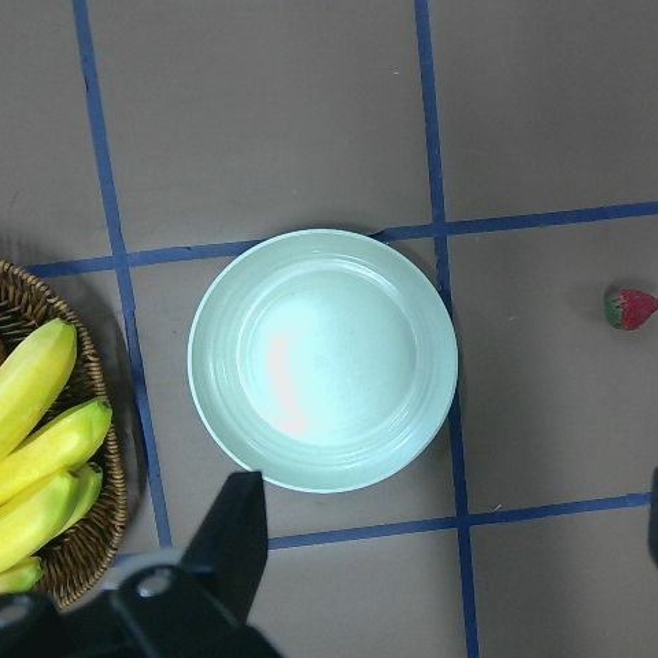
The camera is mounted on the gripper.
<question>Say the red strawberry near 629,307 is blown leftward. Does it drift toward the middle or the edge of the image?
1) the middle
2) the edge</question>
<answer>1</answer>
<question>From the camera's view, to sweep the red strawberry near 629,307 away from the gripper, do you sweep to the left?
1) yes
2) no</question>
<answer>2</answer>
